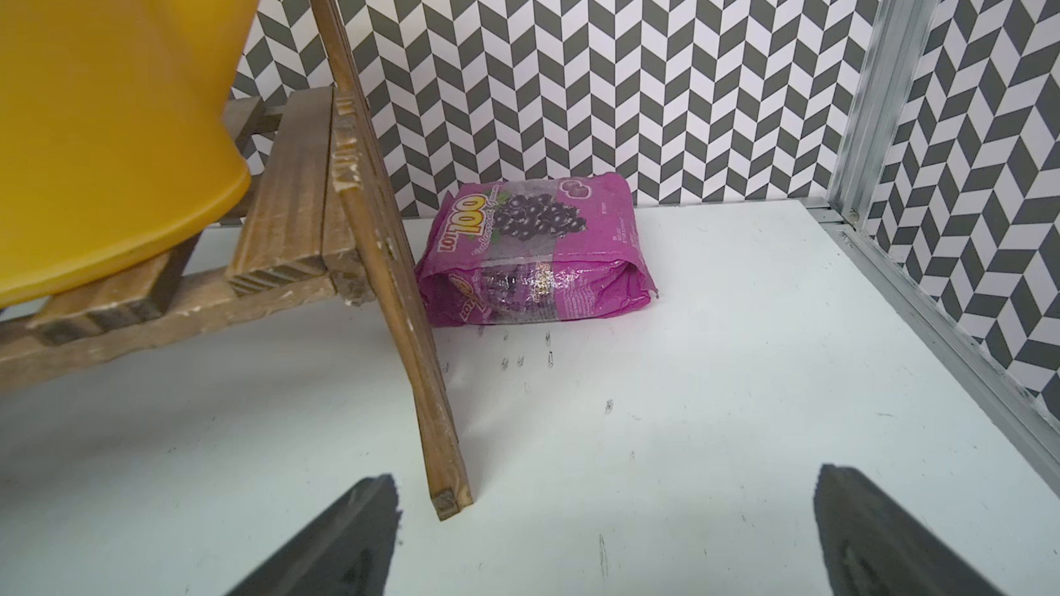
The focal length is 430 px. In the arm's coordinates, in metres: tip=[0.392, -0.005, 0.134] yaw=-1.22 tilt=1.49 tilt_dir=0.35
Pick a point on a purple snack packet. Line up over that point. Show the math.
Purple snack packet: at (527, 251)
Where the gripper would land: below the image
Error right in the image ~ -0.039 m
Error up in the image ~ 0.205 m
Image right, in the arm's axes = (cos(yaw), sin(yaw)) = (cos(-1.22), sin(-1.22)) = (0.344, -0.939)
Image up, in the arm's axes = (-sin(yaw), cos(yaw)) = (0.939, 0.344)
Move = error right * image right + error up * image up = -0.039 * (0.344, -0.939) + 0.205 * (0.939, 0.344) = (0.179, 0.107) m
Goal = tip + move = (0.392, -0.005) + (0.179, 0.107) = (0.571, 0.102) m
Distance to move = sqrt(0.179**2 + 0.107**2) = 0.209 m
Lined up to begin with (within 0.02 m)? 0.209 >= 0.02, so no
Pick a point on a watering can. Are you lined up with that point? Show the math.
Watering can: at (71, 70)
Where the gripper would land: below the image
Error right in the image ~ -0.119 m
Error up in the image ~ 0.050 m
Image right, in the arm's axes = (cos(yaw), sin(yaw)) = (cos(-1.22), sin(-1.22)) = (0.344, -0.939)
Image up, in the arm's axes = (-sin(yaw), cos(yaw)) = (0.939, 0.344)
Move = error right * image right + error up * image up = -0.119 * (0.344, -0.939) + 0.050 * (0.939, 0.344) = (0.006, 0.129) m
Goal = tip + move = (0.392, -0.005) + (0.006, 0.129) = (0.398, 0.124) m
Distance to move = sqrt(0.006**2 + 0.129**2) = 0.129 m
Lined up (within 0.02 m)? 0.129 >= 0.02, so no
